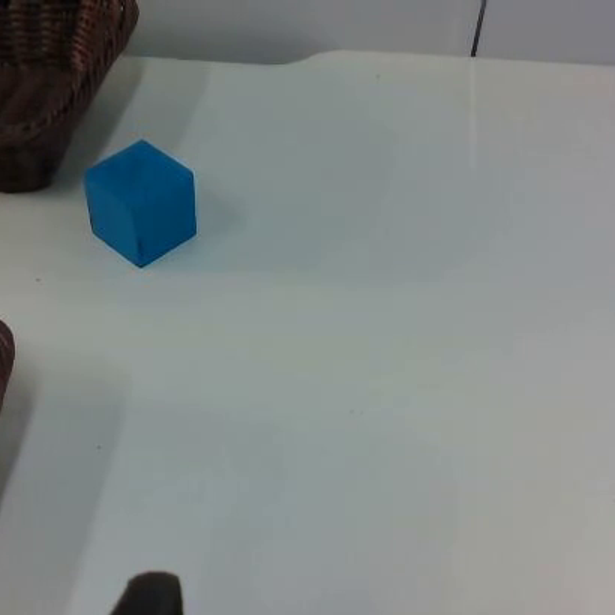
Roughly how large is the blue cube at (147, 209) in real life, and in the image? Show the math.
Real size ≈ 6.5 cm
Edge pixels: (115, 155), (170, 248)
Apparent size = sqrt((170 - 115)^2 + (248 - 155)^2) = 108 px
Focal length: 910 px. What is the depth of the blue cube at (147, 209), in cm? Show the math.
Depth = focal length * real size / apparent size = 910 * 6.5 / 108 = 54.8 cm
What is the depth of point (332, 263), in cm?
57.3
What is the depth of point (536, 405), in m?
0.495
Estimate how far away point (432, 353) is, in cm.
52.1
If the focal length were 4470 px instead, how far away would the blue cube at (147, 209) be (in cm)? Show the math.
Depth = focal length * real size / apparent size = 4470 * 6.5 / 108 = 269.0 cm
